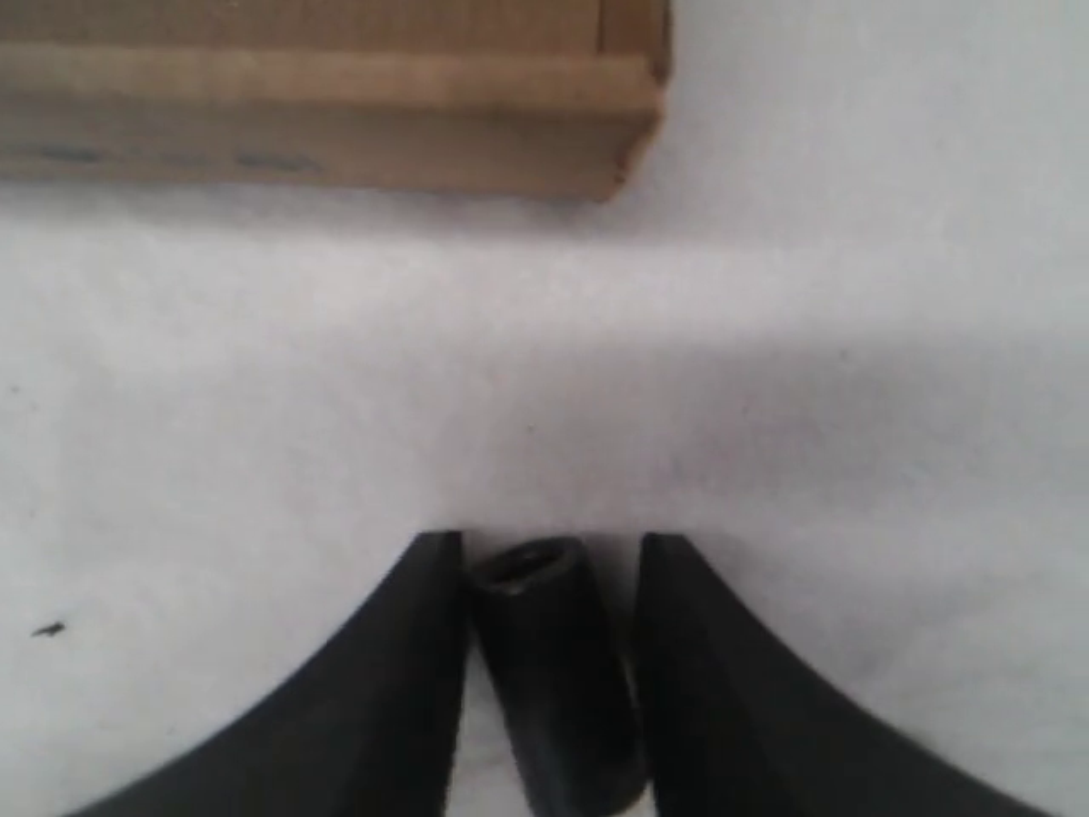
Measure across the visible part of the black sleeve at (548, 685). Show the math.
Actual size ~ 1.6 cm
Endpoints: (499, 701), (621, 663)
Size in pixels = sqrt((621 - 499)**2 + (701 - 663)**2) = 128 px
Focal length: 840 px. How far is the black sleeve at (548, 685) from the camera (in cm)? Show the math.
Distance = focal length * actual size / size in pixels = 840 * 1.6 / 128 = 10.5 cm
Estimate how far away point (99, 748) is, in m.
0.121
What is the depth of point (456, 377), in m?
0.121
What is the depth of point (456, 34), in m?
0.116
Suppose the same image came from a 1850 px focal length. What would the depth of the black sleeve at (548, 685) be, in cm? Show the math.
Distance = focal length * actual size / size in pixels = 1850 * 1.6 / 128 = 23.1 cm
